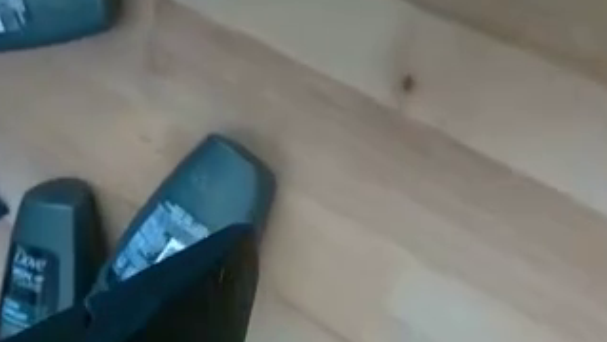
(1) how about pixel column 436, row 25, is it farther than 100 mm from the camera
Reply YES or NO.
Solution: YES
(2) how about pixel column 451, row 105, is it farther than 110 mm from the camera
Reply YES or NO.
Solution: YES
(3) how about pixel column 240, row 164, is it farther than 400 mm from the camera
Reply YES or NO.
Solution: NO
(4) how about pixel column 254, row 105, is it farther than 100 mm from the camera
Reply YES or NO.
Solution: YES
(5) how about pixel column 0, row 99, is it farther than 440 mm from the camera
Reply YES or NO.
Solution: NO
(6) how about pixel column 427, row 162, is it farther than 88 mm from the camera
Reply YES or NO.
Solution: YES
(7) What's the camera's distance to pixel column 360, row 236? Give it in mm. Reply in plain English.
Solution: Pixel column 360, row 236 sits about 214 mm away.
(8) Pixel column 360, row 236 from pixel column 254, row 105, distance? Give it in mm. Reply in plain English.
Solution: Roughly 57 mm.
